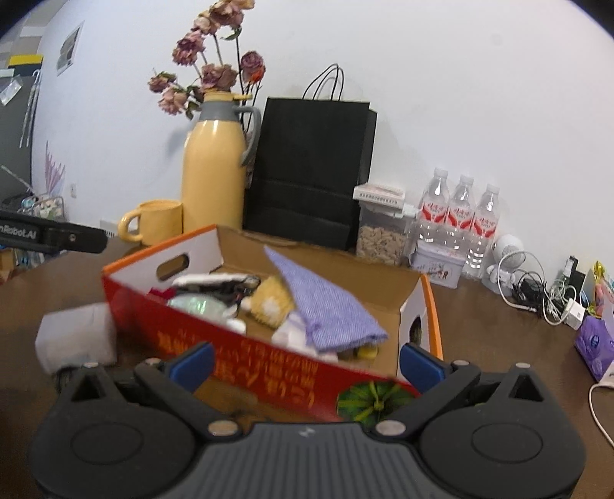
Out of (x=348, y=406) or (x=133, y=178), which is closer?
(x=348, y=406)

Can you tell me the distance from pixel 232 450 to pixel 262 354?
5.98 inches

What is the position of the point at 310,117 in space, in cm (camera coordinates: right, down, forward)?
(0.5, -34.2, 54.2)

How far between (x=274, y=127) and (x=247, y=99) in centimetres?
11.4

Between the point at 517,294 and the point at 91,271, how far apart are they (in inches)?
33.68

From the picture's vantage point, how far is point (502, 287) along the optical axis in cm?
54.6

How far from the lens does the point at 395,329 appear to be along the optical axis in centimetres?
35.4

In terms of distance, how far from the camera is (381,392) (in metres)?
0.180

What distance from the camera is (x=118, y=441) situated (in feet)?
0.139

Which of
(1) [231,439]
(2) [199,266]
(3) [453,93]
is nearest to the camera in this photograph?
(1) [231,439]

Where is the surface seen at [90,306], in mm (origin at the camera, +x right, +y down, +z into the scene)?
(-221, 30, 227)

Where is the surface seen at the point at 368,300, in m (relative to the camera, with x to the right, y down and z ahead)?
(0.086, 0.034, 0.402)

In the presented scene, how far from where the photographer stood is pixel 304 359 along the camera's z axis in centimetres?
18.7

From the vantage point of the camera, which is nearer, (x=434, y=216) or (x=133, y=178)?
(x=434, y=216)

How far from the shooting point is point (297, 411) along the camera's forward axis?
0.703ft

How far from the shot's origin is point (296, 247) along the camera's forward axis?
16.11 inches

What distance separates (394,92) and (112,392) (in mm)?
716

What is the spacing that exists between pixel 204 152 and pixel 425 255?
1.559ft

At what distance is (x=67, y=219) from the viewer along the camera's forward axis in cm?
130.5

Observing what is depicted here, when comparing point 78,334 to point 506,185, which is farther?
point 506,185

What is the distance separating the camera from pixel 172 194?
0.890 m

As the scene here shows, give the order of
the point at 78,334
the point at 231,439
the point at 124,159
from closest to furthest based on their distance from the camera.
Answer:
1. the point at 231,439
2. the point at 78,334
3. the point at 124,159

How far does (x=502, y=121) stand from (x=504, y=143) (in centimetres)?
5.4
